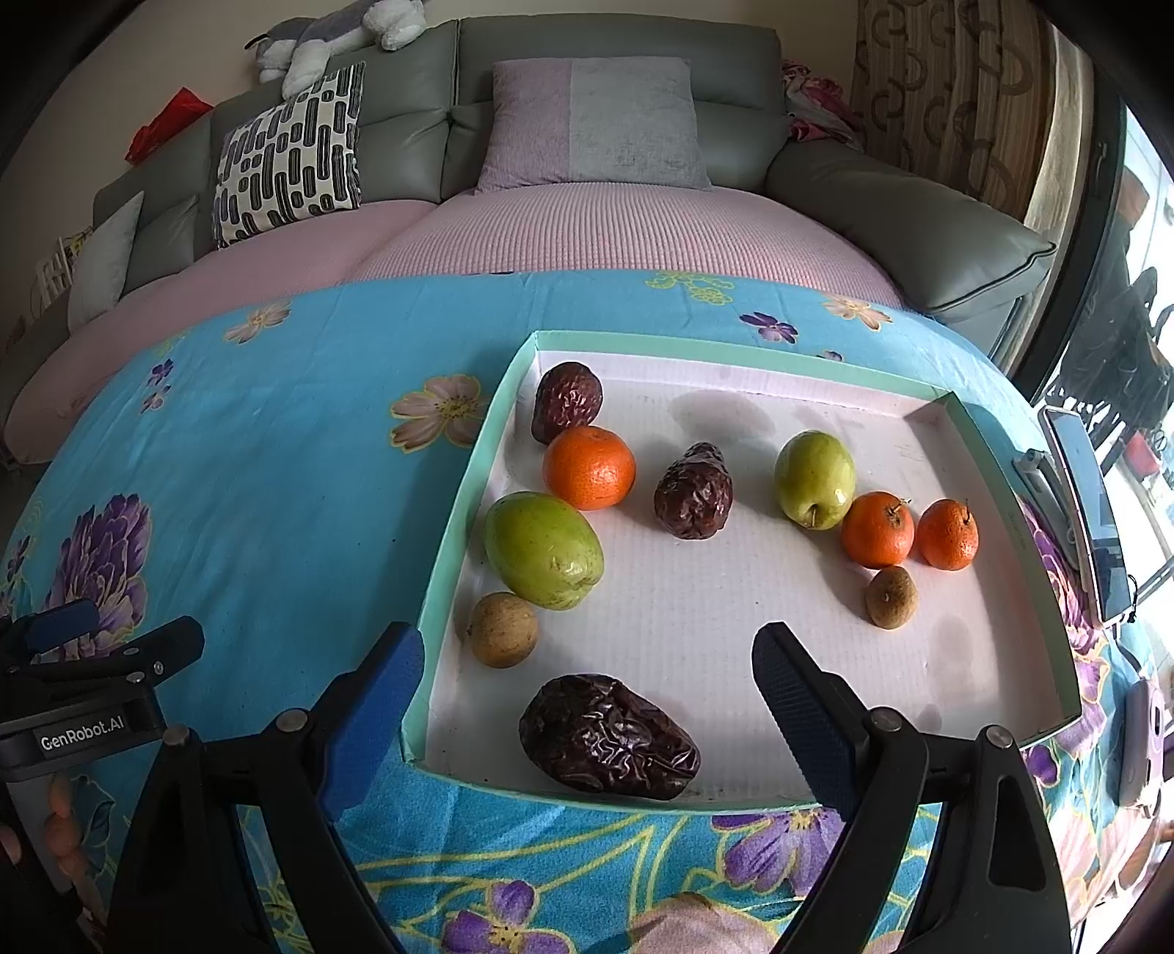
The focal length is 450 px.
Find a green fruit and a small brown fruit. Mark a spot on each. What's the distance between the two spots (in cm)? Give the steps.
Green fruit: at (544, 548), depth ≈ 15.0 cm
Small brown fruit: at (890, 597), depth ≈ 15.1 cm
Gap across the image ≈ 14.1 cm
Depth gap = 15.1 − 15.0 = 0.1 cm
Straight-line distance = √(gap across the image² + depth gap²) = √(14.1² + 0.1²) = 14.1 cm
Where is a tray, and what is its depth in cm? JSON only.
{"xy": [670, 621], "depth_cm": 16.6}
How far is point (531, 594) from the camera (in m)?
0.15
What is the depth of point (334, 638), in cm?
16.0
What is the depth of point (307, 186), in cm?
59.0
